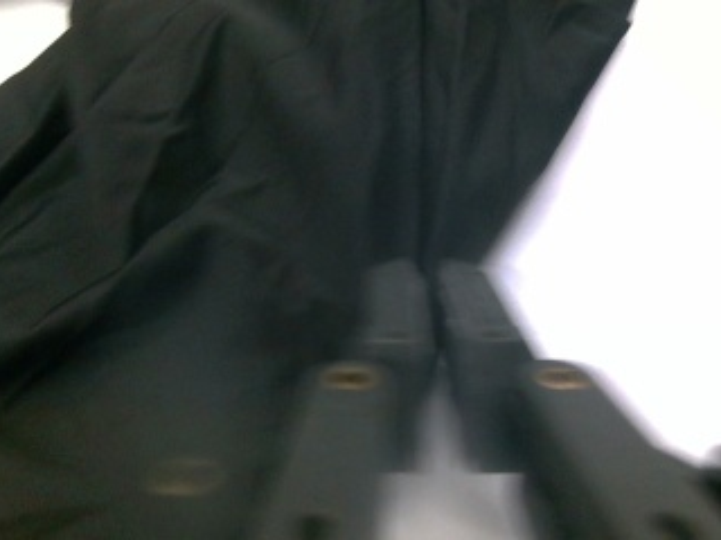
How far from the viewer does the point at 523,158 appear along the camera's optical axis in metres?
0.132

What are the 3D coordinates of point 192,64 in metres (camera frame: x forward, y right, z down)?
(0.174, -0.059, -0.073)

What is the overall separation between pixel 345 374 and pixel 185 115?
0.133m

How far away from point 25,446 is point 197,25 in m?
0.146

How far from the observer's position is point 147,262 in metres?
0.135

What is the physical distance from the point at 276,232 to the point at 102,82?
10.1 cm

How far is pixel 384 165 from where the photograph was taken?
14.1cm

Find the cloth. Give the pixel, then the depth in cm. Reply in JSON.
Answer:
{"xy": [188, 169], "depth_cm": 16.2}

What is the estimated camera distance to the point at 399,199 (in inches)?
5.25

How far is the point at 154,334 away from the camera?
0.133 metres

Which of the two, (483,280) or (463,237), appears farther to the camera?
(463,237)

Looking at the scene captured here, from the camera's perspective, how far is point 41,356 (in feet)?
0.448

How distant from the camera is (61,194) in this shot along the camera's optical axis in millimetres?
166

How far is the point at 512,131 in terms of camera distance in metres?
0.141

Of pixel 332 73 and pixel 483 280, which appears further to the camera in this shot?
pixel 332 73

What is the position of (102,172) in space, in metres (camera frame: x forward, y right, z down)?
(0.164, -0.085, -0.032)

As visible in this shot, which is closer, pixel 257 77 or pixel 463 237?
pixel 463 237

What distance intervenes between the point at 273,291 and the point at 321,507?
0.269ft
